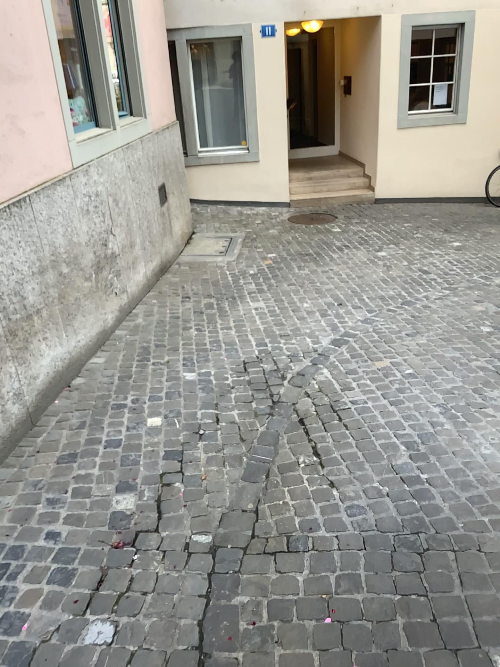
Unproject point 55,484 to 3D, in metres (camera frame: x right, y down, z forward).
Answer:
(-0.90, 0.74, 2.59)

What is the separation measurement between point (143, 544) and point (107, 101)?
3.91 meters

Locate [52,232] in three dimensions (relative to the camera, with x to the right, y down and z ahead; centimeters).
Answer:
(-120, -57, 339)

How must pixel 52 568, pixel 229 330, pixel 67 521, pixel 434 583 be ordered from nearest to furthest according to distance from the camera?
pixel 434 583 < pixel 52 568 < pixel 67 521 < pixel 229 330

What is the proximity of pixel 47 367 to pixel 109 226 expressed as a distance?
1632mm

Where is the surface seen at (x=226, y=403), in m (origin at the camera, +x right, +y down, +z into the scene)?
(-0.13, 0.46, 3.33)

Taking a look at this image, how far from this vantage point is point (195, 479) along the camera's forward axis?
264 centimetres

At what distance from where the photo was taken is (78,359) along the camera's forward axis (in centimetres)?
369

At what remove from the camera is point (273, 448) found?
2867mm

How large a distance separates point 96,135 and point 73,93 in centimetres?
35

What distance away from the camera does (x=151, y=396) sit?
3422mm

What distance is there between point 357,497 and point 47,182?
253 centimetres

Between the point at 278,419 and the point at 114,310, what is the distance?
76.1 inches

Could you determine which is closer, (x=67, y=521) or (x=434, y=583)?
(x=434, y=583)

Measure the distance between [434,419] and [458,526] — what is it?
2.87 ft

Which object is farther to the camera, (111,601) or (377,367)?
(377,367)

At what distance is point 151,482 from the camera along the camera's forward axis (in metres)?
2.62

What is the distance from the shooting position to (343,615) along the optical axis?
72.6 inches

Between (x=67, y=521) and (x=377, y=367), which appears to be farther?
(x=377, y=367)

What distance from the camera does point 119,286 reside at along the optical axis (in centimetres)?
463

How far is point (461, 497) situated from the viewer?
7.72 feet

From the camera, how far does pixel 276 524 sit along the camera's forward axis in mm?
2311

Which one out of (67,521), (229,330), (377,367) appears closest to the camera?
(67,521)
